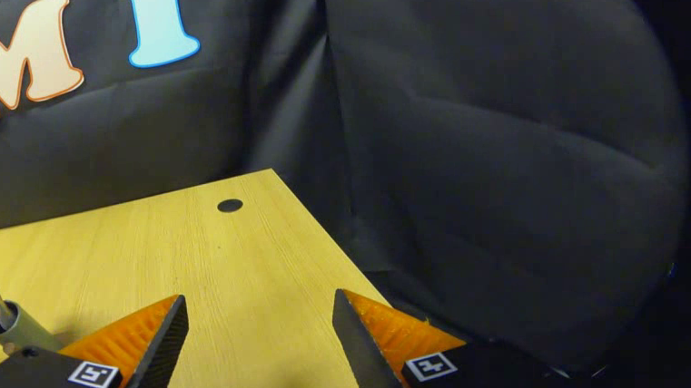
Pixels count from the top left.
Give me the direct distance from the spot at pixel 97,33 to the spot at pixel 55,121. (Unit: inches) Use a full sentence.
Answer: Between the spot at pixel 97,33 and the spot at pixel 55,121, the distance is 10.5 in.
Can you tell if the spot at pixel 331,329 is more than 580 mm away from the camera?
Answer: No
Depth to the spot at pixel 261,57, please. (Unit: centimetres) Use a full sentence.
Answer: The spot at pixel 261,57 appears at a camera distance of 62.7 cm.
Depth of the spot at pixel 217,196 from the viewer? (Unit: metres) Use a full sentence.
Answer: The distance from the camera to the spot at pixel 217,196 is 0.596 m.
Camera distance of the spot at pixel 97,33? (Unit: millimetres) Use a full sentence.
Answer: The distance between the lens and the spot at pixel 97,33 is 380 mm.
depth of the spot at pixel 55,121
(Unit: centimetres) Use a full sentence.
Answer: The distance between the lens and the spot at pixel 55,121 is 39.5 cm.
